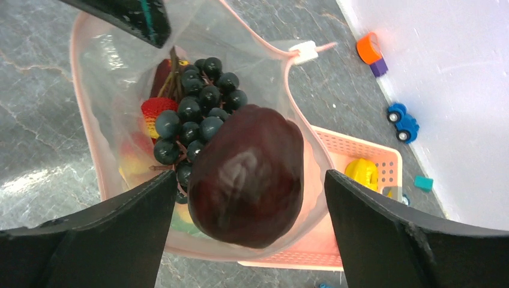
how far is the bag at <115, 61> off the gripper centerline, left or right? 7.4cm left to line up with the bag at <115, 61>.
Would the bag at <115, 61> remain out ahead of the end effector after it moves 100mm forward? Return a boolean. false
